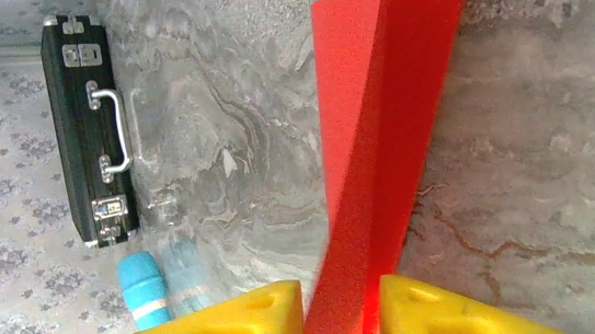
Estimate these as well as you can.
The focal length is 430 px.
> After going 5 centimeters forward, am I still short of the red paper at (397, 57)? Write 1 for yes and 0 for no.
1
> How do I reposition the tool tip sideways and up or down so it's aimed at the red paper at (397, 57)?
right 2 centimeters and up 4 centimeters
